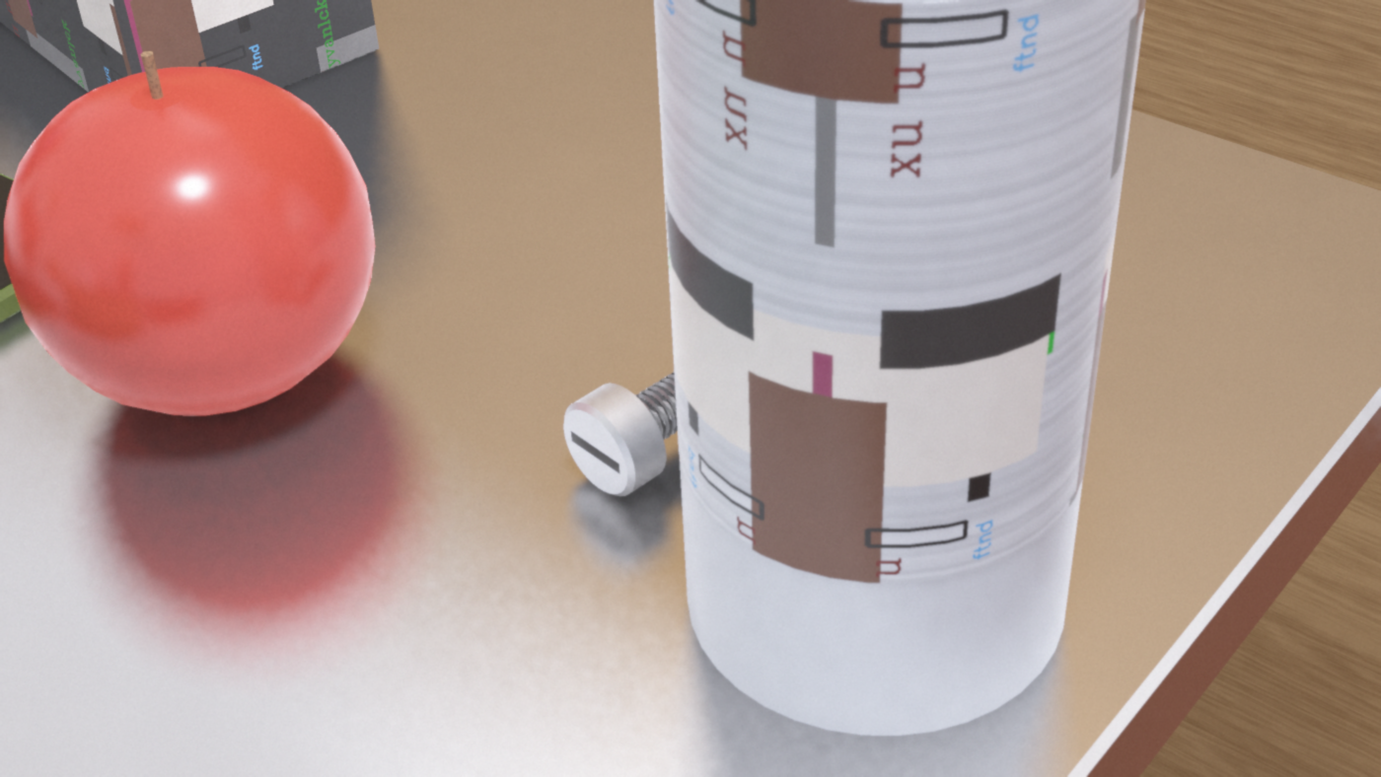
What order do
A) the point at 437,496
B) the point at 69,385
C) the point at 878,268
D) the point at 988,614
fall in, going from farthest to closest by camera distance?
1. the point at 69,385
2. the point at 437,496
3. the point at 988,614
4. the point at 878,268

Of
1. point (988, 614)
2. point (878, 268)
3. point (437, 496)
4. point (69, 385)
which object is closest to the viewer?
point (878, 268)

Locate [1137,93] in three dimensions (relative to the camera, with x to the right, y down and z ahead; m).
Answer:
(0.149, -0.099, 0.607)

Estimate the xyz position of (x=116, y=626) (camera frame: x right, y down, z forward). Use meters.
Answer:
(-0.116, 0.048, 0.368)

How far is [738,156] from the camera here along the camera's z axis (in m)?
0.271

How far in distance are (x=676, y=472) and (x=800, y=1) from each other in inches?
6.58

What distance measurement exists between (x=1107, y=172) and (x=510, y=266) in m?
0.213

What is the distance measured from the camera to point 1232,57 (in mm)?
577

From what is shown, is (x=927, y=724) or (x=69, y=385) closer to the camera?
(x=927, y=724)

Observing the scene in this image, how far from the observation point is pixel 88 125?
383mm

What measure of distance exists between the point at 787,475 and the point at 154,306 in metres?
0.148

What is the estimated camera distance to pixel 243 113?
0.387 metres

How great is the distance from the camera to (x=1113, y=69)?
0.267m

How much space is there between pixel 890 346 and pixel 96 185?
0.182m

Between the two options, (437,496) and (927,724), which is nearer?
(927,724)

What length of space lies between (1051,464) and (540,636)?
0.111 meters

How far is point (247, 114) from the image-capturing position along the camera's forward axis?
15.24 inches

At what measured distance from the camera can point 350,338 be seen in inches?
17.38

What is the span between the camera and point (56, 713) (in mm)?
351

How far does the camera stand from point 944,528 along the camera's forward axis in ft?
1.005

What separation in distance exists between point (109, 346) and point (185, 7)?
159mm

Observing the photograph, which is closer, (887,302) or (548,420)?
(887,302)

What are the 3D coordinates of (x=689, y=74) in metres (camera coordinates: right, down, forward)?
(0.000, -0.047, 0.272)
